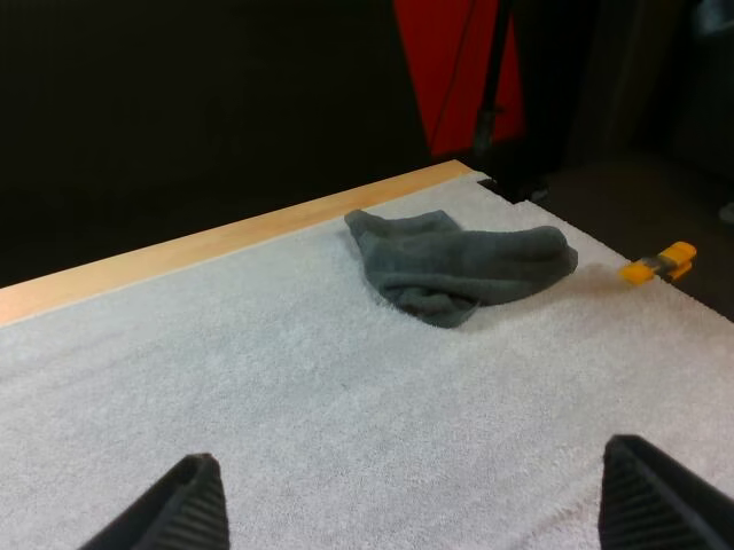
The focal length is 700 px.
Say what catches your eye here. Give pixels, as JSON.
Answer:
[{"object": "orange clamp", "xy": [660, 261]}]

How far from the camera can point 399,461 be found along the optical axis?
1.614ft

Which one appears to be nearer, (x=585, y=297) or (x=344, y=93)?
(x=585, y=297)

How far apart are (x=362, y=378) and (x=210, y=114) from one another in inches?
21.30

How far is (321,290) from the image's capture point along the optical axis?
66.5cm

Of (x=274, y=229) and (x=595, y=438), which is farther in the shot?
(x=274, y=229)

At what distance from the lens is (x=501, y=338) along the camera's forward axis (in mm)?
613

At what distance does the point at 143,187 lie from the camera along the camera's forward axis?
3.106 ft

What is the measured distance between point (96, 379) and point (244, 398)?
0.118 m

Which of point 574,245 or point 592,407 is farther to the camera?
point 574,245

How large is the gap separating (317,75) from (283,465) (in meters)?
0.693

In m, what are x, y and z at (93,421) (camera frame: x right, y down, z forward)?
(-0.211, 0.099, 0.517)

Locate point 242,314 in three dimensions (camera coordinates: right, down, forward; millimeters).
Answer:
(-123, 25, 626)

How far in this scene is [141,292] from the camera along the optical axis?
65.0 cm

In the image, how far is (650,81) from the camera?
1.173m

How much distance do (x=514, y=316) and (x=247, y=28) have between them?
0.547 meters

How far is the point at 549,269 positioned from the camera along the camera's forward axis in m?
0.671

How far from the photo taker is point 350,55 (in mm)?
1048
